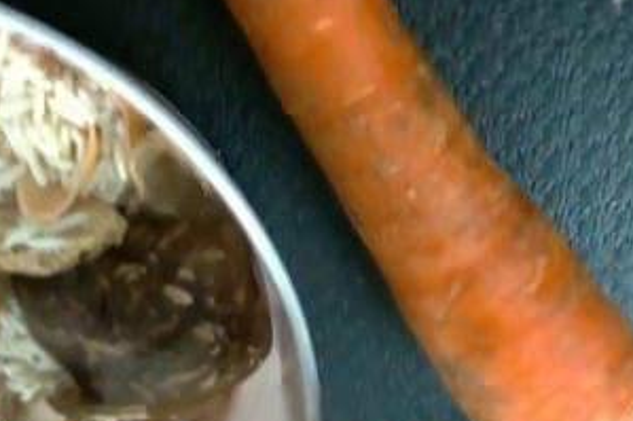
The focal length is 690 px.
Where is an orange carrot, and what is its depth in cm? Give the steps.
Position in the image: (543, 360)
Endpoints: (339, 197), (462, 114)
Apparent span = √((462 − 339)² + (197 − 114)²) = 148 px
Real span ≈ 2.3 cm
Distance from the camera = focal length × real span ÷ apparent span = 690 × 2.3 ÷ 148 = 10.7 cm
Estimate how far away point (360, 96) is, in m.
0.100
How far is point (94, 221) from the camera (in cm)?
10.6
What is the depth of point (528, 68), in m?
0.121
